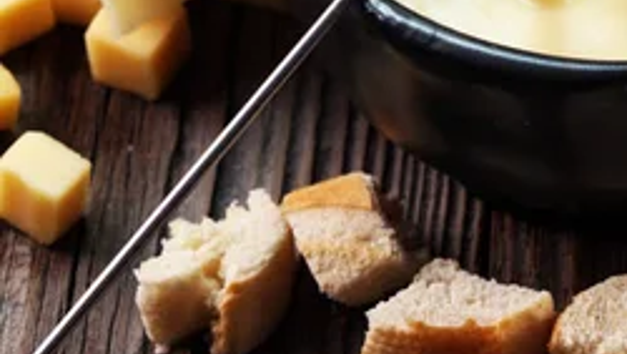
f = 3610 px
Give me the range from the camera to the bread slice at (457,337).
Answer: roughly 592 mm
